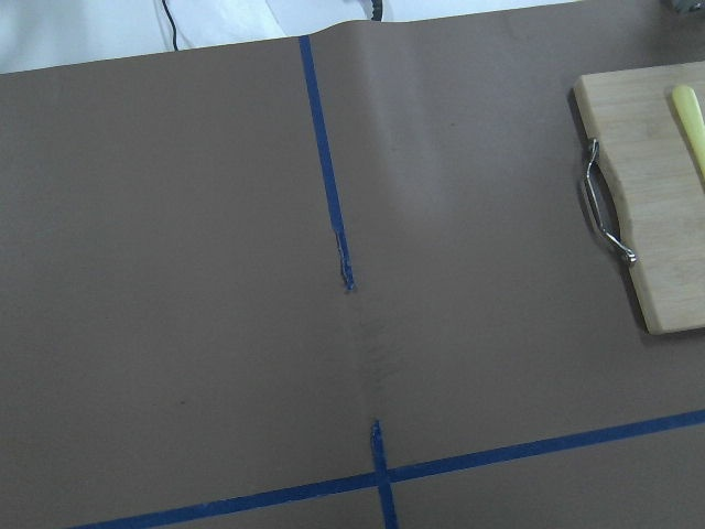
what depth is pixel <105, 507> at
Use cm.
about 38.0 cm
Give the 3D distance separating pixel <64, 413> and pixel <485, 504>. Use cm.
about 33.0 cm
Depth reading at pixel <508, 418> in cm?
about 40.3 cm
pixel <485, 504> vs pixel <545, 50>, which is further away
pixel <545, 50>
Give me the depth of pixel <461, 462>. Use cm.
about 39.4 cm
